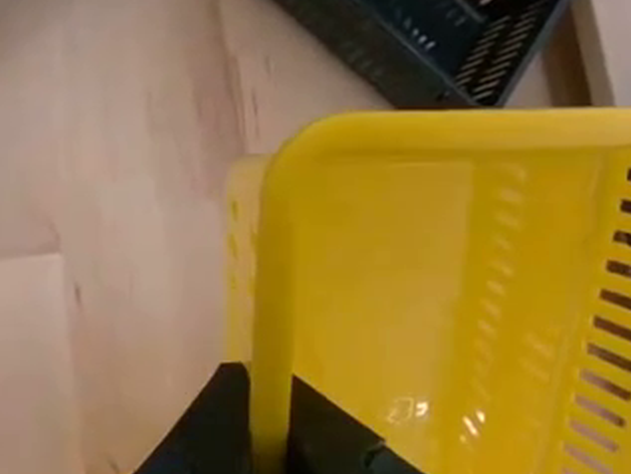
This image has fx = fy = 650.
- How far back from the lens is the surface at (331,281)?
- The surface at (331,281) appears at a camera distance of 15.5 cm.
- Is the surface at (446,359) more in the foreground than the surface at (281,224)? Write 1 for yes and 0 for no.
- 0
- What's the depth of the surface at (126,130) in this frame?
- The camera is separated from the surface at (126,130) by 28.8 cm.
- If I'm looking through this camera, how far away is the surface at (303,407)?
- The distance from the camera to the surface at (303,407) is 8.6 cm.
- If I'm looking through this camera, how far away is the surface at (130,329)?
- The surface at (130,329) appears at a camera distance of 27.1 cm.
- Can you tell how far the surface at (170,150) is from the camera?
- Along the camera's viewing axis, the surface at (170,150) is 29.6 cm out.
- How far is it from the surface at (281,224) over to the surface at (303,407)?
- In the real scene, the surface at (281,224) and the surface at (303,407) are separated by 2.9 cm, point to point.
